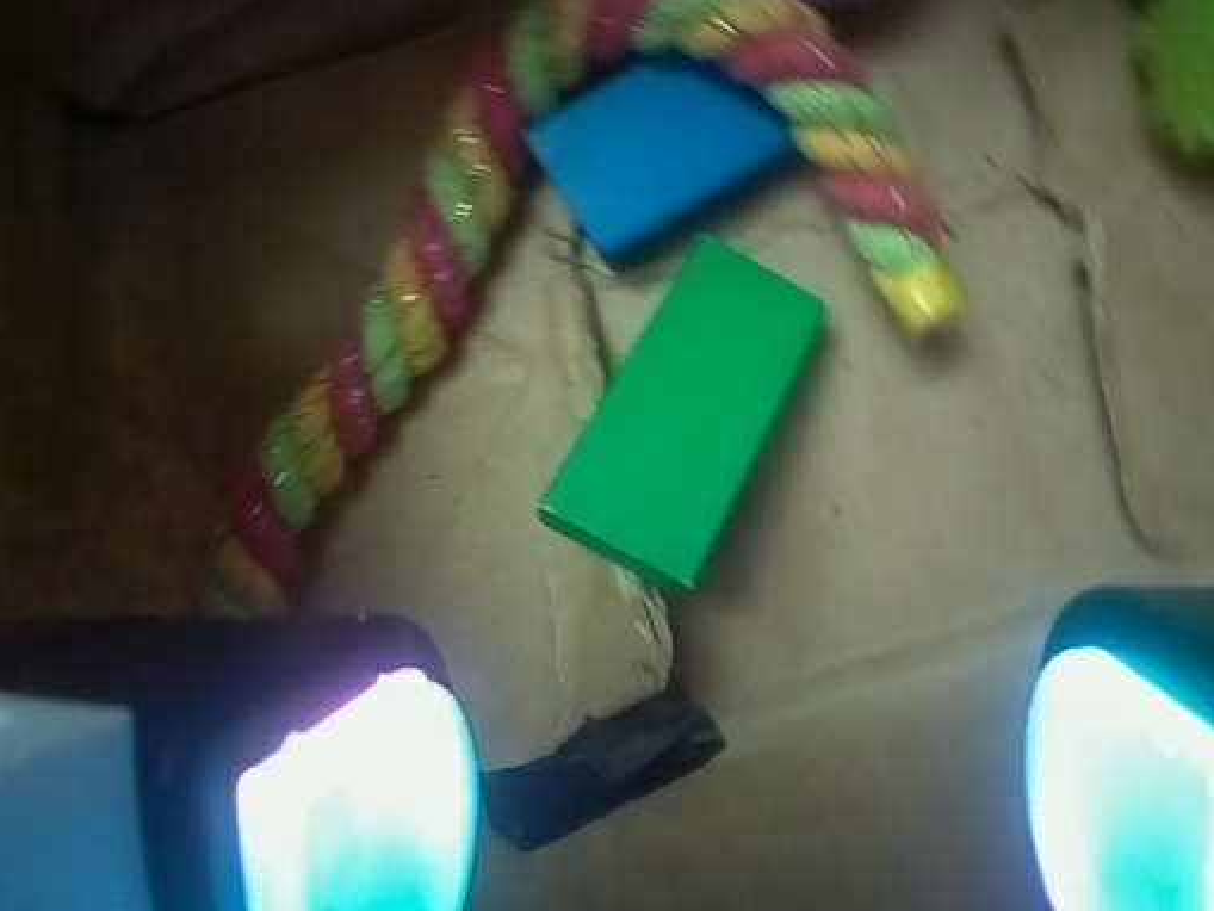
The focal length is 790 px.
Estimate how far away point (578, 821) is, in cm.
16.7
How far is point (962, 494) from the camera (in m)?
0.180
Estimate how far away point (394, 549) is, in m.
0.171
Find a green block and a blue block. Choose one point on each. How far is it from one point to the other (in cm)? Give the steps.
Green block: pixel (654, 473), depth: about 14.6 cm
Blue block: pixel (666, 139), depth: about 16.1 cm
Difference in the image plane: about 6.7 cm
Depth difference = 16.1 - 14.6 = 1.5 cm
Total distance = sqrt(difference in the image plane^2 + depth difference^2) = sqrt(6.7^2 + 1.5^2) = 6.9 cm
